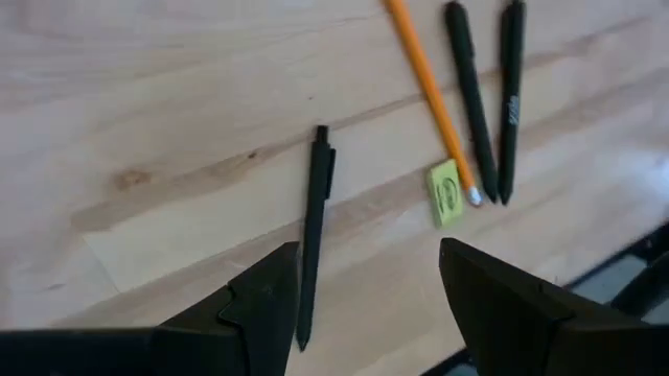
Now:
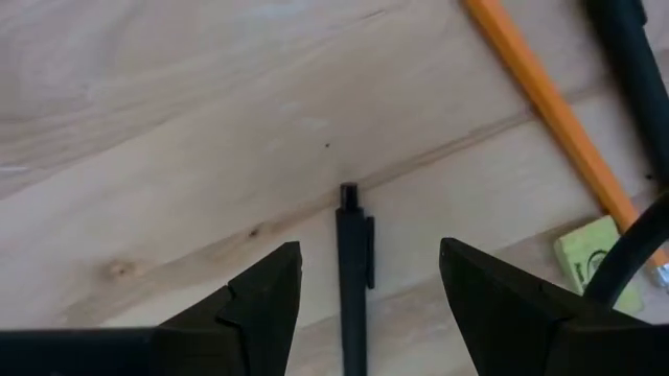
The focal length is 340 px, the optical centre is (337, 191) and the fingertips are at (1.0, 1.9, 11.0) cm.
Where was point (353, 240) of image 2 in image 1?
[321, 165]
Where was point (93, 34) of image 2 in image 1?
out of view
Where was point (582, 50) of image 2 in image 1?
[448, 64]
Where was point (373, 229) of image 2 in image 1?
[334, 158]
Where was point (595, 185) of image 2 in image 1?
[448, 141]
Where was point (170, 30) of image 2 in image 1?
out of view
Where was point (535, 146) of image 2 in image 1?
[423, 116]
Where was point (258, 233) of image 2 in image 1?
[255, 156]
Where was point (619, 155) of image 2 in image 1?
[459, 126]
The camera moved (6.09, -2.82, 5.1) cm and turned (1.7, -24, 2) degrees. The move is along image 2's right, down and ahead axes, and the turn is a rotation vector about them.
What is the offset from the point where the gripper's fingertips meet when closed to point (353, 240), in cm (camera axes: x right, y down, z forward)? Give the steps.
In image 1: (321, 165)
Lens distortion: small
Without the rotation = (321, 165) rotated by (-1.7, 24, -2) degrees = (469, 172)
Parallax in x = 469 - 353 = 116 px
Pixels from centre = 469 - 337 = 132 px
Depth = (focal length * move right - pixels from centre * move ahead) / parallax = (340 * 6.09 - 132 * 5.1) / 116 = (2070.6 - 673.2) / 116 = 1397.4 / 116 = 12.0 cm
Right of the camera = (x - centre x) * depth / focal length = (353 - 337) * 12.0 / 340 = 0.6 cm
Down from the camera = (y - centre y) * depth / focal length = (240 - 191) * 12.0 / 340 = 1.7 cm
Offset = (right, down, depth) - fingertips = (0.6, 1.7, 12.0) - (1.0, 1.9, 11.0) = (-0.4, -0.2, 1.0) cm
Between the fingers? maybe
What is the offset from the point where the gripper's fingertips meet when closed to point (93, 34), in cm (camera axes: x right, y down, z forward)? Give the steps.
In image 1: out of view, so can't triangulate
Depth by eye ~ 10.5 cm
Right of the camera = (x - centre x) * depth / focal length = (93 - 337) * 10.5 / 340 = -7.5 cm
Down from the camera = (y - centre y) * depth / focal length = (34 - 191) * 10.5 / 340 = -4.8 cm
Offset = (right, down, depth) - fingertips = (-7.5, -4.8, 10.5) - (1.0, 1.9, 11.0) = (-8.5, -6.7, -0.5) cm
Between the fingers? no
